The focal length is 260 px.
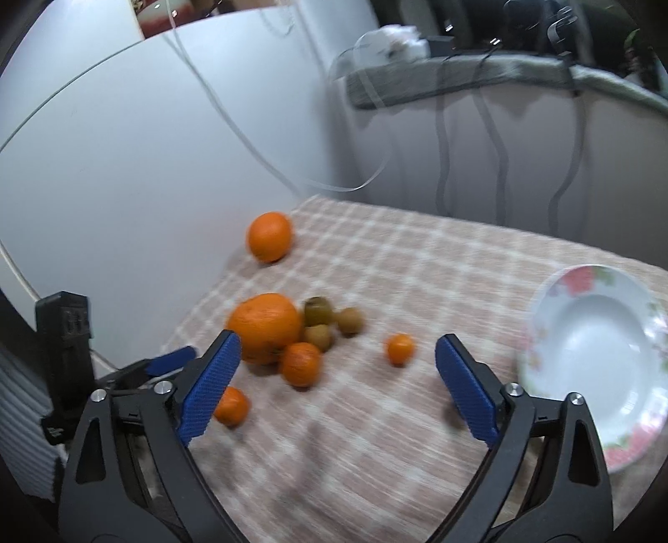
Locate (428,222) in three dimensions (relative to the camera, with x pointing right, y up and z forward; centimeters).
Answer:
(11.9, 5.4, 31.3)

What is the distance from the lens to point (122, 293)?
26.0cm

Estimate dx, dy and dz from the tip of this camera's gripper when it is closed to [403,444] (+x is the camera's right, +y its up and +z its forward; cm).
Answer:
(4.7, -9.3, 1.8)

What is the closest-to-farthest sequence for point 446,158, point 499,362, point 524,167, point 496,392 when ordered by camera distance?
point 496,392
point 499,362
point 524,167
point 446,158

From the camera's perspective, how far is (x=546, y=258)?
0.210 m

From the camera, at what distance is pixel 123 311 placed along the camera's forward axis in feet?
0.865

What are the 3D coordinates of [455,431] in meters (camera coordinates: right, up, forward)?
(0.086, -0.120, 0.141)

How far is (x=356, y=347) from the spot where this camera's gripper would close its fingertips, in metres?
0.104

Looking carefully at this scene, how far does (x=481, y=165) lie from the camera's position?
389 mm

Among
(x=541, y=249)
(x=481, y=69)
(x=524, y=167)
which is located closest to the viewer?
(x=541, y=249)

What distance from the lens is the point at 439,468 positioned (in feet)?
0.406

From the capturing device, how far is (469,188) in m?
0.439

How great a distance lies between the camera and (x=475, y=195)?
0.439m

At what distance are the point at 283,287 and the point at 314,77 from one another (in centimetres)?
42.1

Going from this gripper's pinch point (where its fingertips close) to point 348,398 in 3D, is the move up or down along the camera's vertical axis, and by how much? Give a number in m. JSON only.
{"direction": "down", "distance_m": 0.073}

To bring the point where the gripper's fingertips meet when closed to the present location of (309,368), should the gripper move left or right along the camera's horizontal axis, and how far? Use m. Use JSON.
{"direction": "left", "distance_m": 0.023}

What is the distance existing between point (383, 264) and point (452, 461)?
0.215 metres

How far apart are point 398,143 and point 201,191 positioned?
377mm

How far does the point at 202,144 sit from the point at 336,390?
0.357 meters

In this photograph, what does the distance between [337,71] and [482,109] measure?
0.309m

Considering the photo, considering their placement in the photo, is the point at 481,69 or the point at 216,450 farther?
the point at 481,69

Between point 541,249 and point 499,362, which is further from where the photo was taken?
point 541,249

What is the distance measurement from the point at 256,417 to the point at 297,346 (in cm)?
8.2

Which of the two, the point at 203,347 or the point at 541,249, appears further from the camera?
the point at 203,347

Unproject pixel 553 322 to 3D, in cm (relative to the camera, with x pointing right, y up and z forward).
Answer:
(17.6, -4.7, 14.8)

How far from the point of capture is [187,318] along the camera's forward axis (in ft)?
1.088

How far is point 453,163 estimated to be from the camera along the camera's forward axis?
0.426 meters
